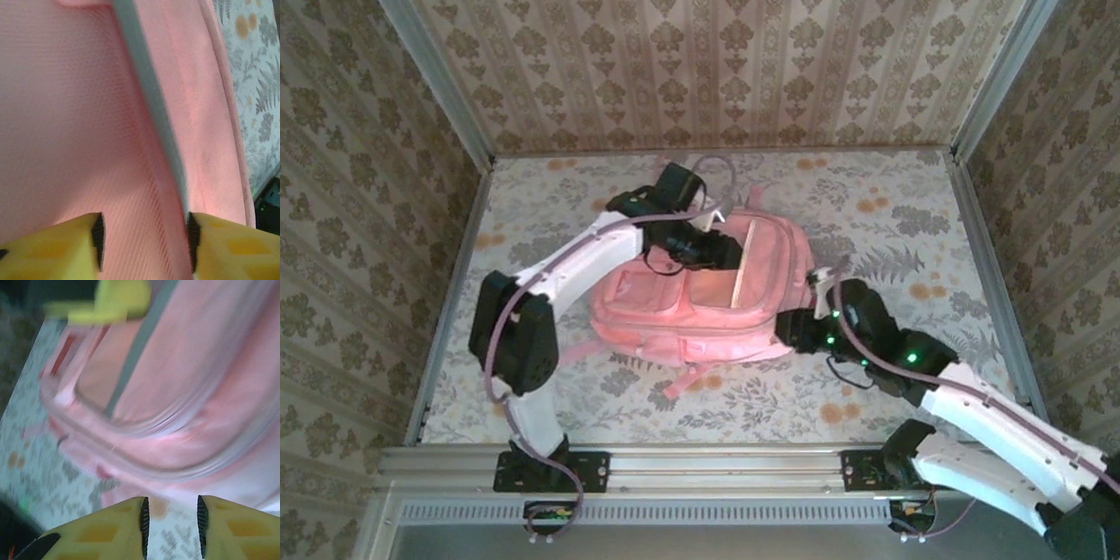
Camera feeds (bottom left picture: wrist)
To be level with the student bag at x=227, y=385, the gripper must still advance 6.1 cm.
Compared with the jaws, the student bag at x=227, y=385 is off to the right.
